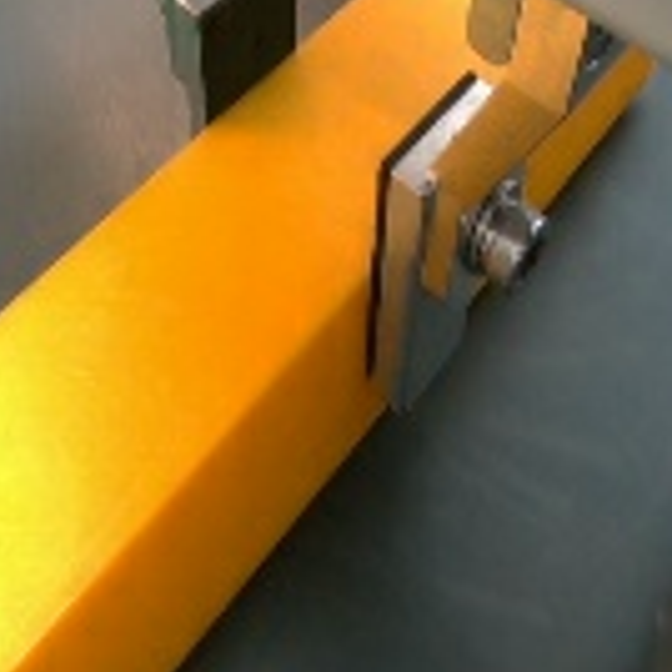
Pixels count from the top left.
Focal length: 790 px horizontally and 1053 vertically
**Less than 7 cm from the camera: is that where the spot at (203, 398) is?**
No

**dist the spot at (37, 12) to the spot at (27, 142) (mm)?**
42 mm

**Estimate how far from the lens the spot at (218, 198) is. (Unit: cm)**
12.5 cm

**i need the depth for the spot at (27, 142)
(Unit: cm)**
19.6 cm

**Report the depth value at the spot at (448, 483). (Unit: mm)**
153 mm

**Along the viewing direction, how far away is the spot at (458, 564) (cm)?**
14.5 cm

